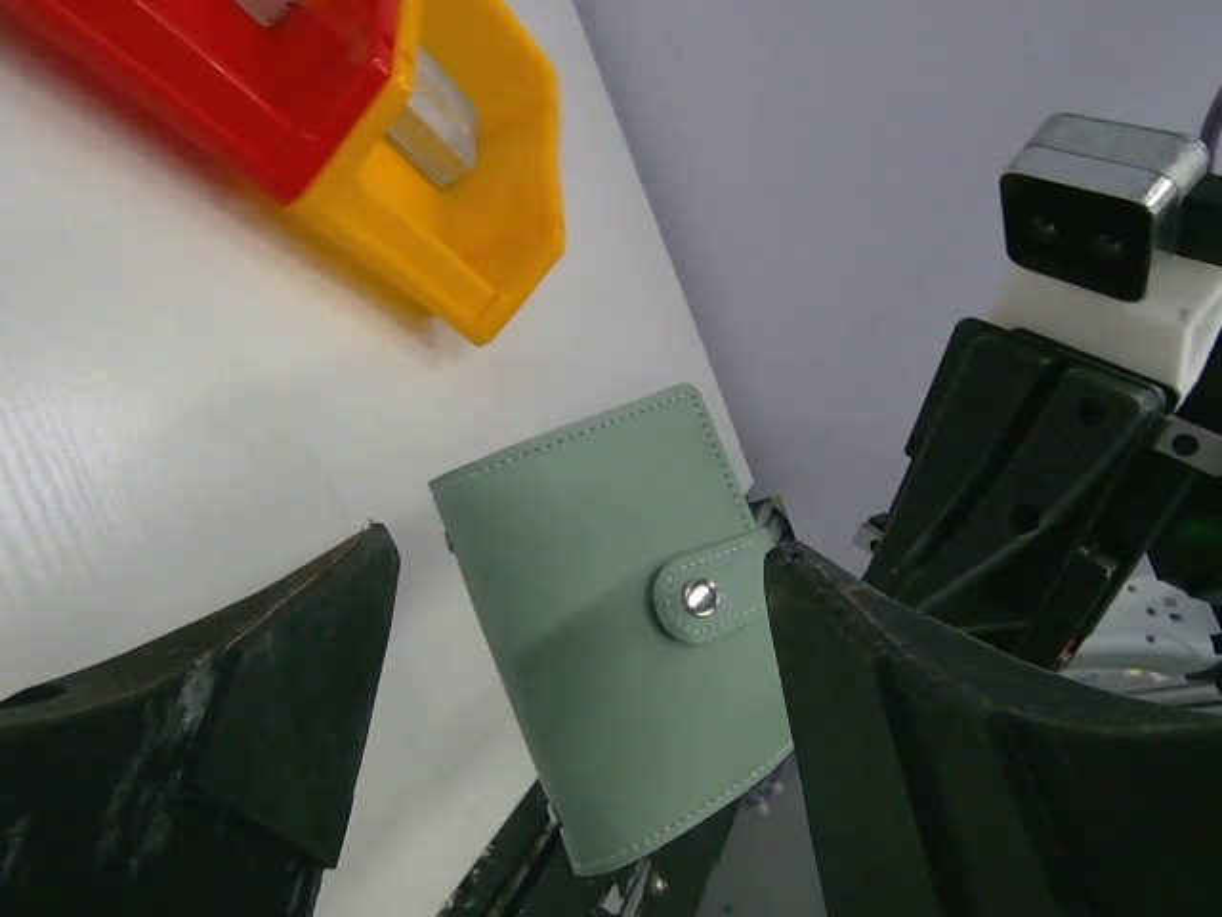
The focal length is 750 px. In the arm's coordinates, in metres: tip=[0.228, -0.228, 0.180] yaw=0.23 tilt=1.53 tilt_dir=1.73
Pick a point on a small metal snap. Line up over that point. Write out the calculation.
Small metal snap: pixel (699, 597)
Spot straight below the gripper: (130, 702)
Error right in the picture: about 0.046 m
Error up in the picture: about 0.010 m
Picture right, in the arm's axes = (cos(yaw), sin(yaw)) = (cos(0.23), sin(0.23)) = (0.974, 0.228)
Picture up, in the arm's axes = (-sin(yaw), cos(yaw)) = (-0.228, 0.974)
Move = error right * picture right + error up * picture up = 0.046 * (0.974, 0.228) + 0.010 * (-0.228, 0.974) = (0.043, 0.020) m
Goal = tip + move = (0.228, -0.228) + (0.043, 0.020) = (0.271, -0.208) m
Length of the move = sqrt(0.043^2 + 0.020^2) = 0.047 m
Lined up before the move (within 0.02 m)? 0.047 >= 0.02, so no
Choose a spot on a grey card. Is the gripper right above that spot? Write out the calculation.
Grey card: pixel (436, 106)
Spot straight below the gripper: (130, 702)
Error right in the picture: about 0.025 m
Error up in the picture: about 0.331 m
Picture right, in the arm's axes = (cos(yaw), sin(yaw)) = (cos(0.23), sin(0.23)) = (0.974, 0.228)
Picture up, in the arm's axes = (-sin(yaw), cos(yaw)) = (-0.228, 0.974)
Move = error right * picture right + error up * picture up = 0.025 * (0.974, 0.228) + 0.331 * (-0.228, 0.974) = (-0.051, 0.328) m
Goal = tip + move = (0.228, -0.228) + (-0.051, 0.328) = (0.177, 0.100) m
Length of the move = sqrt((-0.051)^2 + 0.328^2) = 0.332 m
Lined up (within 0.02 m)? 0.332 >= 0.02, so no
